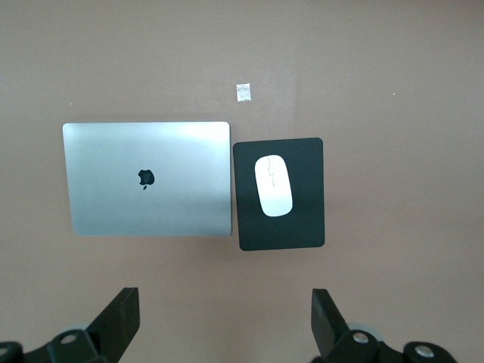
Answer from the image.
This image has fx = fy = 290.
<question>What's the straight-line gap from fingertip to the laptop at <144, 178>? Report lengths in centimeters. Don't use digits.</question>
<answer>forty-one centimetres</answer>
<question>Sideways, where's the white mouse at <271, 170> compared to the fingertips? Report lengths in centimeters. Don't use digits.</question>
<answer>six centimetres right</answer>
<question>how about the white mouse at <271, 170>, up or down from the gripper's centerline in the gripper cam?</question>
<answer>up</answer>
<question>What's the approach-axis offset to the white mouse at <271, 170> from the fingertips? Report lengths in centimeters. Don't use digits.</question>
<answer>thirty-seven centimetres</answer>
